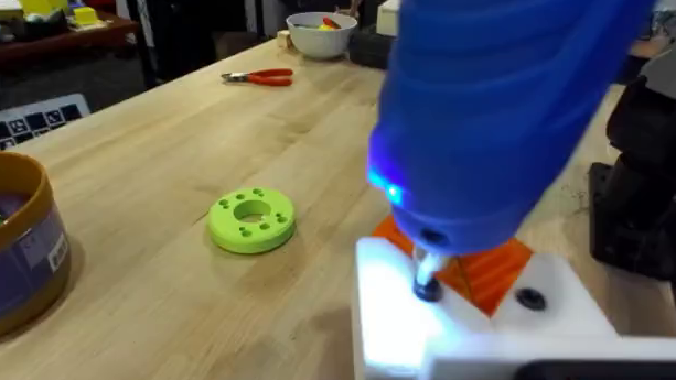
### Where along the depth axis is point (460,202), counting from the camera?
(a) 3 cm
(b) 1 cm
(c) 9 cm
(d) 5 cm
(c)

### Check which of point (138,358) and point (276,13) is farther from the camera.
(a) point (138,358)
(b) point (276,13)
(b)

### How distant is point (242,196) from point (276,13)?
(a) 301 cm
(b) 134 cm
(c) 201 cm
(c)

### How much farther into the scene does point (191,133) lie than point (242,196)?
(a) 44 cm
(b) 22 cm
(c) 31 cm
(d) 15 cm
(d)

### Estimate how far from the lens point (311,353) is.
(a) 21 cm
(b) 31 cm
(b)

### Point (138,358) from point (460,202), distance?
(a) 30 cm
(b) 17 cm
(a)

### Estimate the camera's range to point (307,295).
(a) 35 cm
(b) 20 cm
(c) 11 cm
(a)

